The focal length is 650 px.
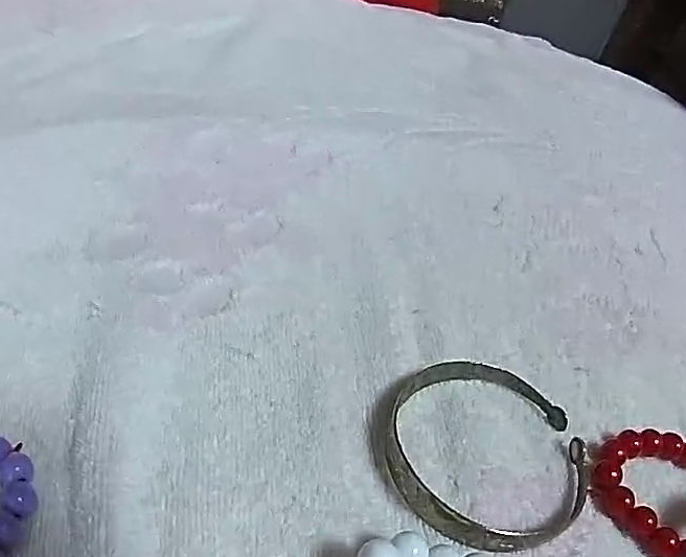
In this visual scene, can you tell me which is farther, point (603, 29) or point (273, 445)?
point (603, 29)

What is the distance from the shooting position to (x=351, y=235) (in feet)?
0.821

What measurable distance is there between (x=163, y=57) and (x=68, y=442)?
30.2 cm

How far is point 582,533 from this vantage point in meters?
0.162

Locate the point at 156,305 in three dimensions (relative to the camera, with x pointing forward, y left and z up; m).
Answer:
(0.203, 0.060, -0.007)

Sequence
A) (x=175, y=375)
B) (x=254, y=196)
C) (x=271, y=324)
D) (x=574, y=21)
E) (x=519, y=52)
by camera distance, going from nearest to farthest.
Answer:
(x=175, y=375), (x=271, y=324), (x=254, y=196), (x=519, y=52), (x=574, y=21)

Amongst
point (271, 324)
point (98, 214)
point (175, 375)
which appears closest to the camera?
point (175, 375)

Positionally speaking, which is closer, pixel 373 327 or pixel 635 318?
pixel 373 327

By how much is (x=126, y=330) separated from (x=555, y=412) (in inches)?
5.41

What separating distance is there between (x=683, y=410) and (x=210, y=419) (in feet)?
0.559

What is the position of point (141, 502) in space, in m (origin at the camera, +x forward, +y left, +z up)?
(0.147, 0.050, -0.053)

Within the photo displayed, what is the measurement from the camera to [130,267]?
0.216 m

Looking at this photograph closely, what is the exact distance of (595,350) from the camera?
0.228m

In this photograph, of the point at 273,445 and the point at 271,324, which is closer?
the point at 273,445

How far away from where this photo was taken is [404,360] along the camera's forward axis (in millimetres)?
202

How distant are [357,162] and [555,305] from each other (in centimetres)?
11.3

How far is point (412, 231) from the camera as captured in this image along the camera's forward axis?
0.261 metres

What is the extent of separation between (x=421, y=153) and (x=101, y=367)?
0.201 metres

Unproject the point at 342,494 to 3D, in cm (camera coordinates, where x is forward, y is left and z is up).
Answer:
(15.9, 0.0, -5.5)

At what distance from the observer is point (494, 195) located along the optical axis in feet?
0.995

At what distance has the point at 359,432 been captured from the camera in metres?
0.176

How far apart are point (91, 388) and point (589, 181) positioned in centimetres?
29.5

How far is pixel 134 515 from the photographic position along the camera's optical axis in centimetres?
14.3
